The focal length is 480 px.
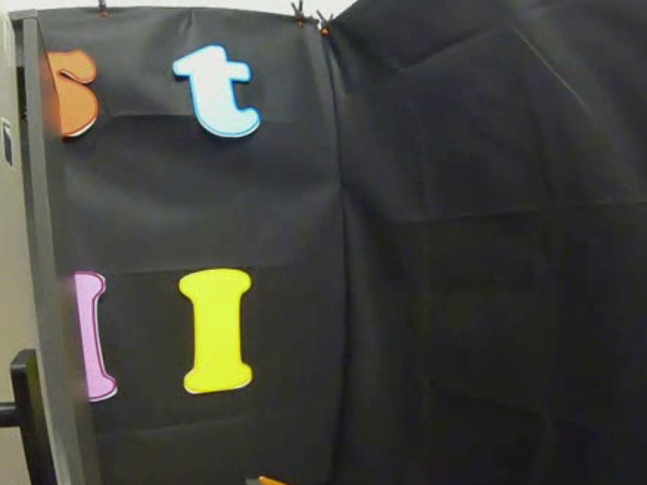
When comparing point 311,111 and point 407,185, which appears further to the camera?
point 311,111

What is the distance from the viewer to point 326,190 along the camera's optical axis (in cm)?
113.8

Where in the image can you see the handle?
(42, 475)

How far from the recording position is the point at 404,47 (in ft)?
3.171

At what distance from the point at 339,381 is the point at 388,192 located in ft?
1.643

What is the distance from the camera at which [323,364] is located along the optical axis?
3.588ft

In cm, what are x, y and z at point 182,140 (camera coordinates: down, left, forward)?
(-25.4, 28.9, 98.8)

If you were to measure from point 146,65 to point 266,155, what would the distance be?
1.166 feet

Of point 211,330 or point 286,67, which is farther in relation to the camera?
point 286,67

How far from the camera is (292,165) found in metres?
1.103

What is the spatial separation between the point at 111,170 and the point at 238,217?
29.2cm

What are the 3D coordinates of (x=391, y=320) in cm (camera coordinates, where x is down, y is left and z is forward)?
(18.2, -15.2, 102.3)

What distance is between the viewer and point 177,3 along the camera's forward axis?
106.4 cm

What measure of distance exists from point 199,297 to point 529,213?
676 millimetres

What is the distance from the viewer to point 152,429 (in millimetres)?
906

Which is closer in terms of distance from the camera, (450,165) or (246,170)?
(450,165)

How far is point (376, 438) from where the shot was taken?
1.010 meters

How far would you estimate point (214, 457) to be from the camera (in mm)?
962
